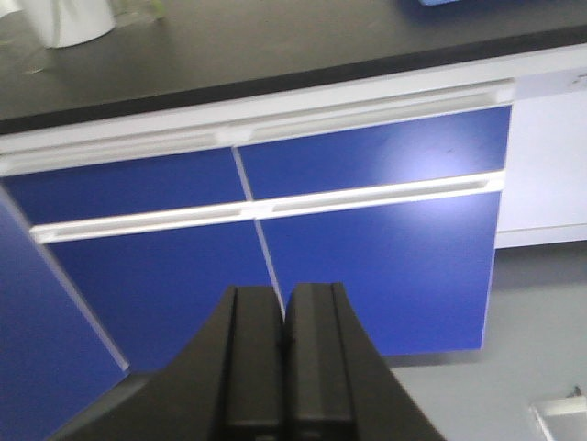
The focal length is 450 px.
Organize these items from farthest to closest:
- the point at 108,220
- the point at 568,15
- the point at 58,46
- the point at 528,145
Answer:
1. the point at 528,145
2. the point at 58,46
3. the point at 108,220
4. the point at 568,15

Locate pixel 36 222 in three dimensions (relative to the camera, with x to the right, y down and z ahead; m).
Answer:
(-0.422, 0.035, 0.758)

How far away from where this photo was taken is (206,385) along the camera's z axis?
3.02 inches

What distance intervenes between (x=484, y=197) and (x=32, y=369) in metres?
0.88

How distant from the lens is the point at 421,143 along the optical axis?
2.097ft

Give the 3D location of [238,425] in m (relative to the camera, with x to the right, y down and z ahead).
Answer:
(-0.008, 0.037, 0.075)

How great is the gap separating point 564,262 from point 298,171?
2.899ft

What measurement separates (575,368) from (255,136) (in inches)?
34.00

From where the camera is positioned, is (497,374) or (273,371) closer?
(273,371)

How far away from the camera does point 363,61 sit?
541mm

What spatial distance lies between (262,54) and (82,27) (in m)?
0.41

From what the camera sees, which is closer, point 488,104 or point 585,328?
point 488,104

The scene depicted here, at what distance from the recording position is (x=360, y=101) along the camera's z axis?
0.60m

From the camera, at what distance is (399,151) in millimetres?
648

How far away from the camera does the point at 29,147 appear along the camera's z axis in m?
0.66

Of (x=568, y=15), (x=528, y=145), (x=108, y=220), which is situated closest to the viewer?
(x=568, y=15)

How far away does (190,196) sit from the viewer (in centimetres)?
71.0

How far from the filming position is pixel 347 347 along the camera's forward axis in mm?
89

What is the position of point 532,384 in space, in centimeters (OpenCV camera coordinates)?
(52.1, 38.7, 95.8)

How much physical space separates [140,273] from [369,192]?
17.45 inches

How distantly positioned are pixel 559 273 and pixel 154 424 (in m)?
1.31

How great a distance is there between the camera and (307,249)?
77.5cm

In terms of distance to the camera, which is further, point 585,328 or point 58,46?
point 585,328
